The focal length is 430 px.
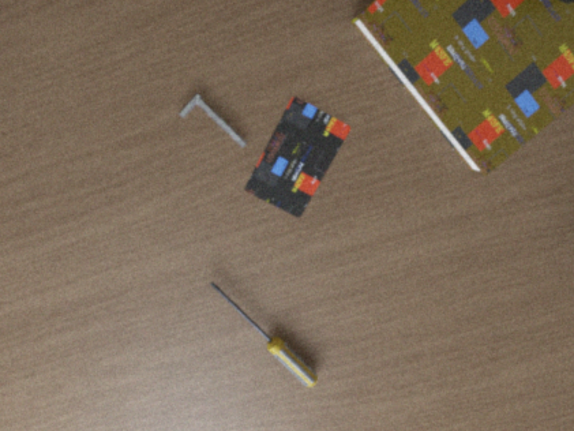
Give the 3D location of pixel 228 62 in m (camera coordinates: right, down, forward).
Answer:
(-0.046, -0.118, 0.328)

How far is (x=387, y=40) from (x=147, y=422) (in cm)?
40.3

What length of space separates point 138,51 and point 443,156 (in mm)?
258

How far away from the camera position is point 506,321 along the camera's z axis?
16.15 inches

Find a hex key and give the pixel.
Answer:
(213, 116)

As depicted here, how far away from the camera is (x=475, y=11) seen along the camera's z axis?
315mm

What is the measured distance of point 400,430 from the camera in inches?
17.13

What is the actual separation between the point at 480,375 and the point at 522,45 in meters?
0.29

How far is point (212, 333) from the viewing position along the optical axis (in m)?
0.39

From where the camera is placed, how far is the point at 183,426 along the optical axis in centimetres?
41.5

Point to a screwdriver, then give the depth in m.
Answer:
(280, 349), 0.383 m

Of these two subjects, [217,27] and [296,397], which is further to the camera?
[296,397]

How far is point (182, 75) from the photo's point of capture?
327 mm

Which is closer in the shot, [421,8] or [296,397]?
[421,8]

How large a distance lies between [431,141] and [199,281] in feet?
0.75

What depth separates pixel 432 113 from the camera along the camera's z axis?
343mm

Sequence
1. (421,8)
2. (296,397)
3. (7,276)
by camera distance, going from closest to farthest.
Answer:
(421,8) < (7,276) < (296,397)

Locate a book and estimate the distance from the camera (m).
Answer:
(507, 51), 0.324 m

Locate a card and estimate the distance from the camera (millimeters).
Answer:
(296, 157), 351 millimeters

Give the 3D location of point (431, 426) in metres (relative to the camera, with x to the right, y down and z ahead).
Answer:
(0.143, 0.211, 0.437)

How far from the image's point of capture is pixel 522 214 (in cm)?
38.3
